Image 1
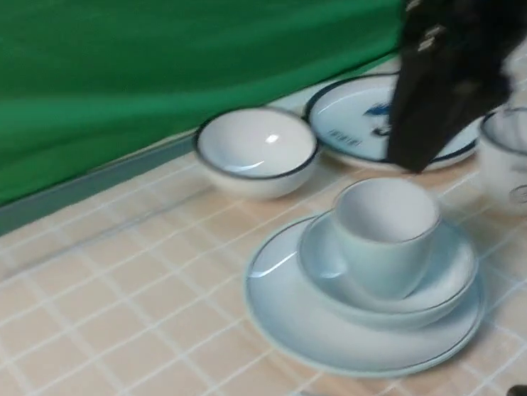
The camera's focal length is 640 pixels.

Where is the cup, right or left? Right
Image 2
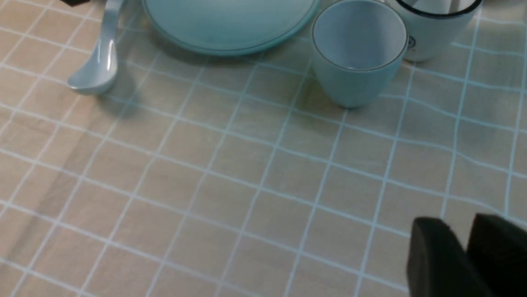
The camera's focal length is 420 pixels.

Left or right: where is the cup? Right
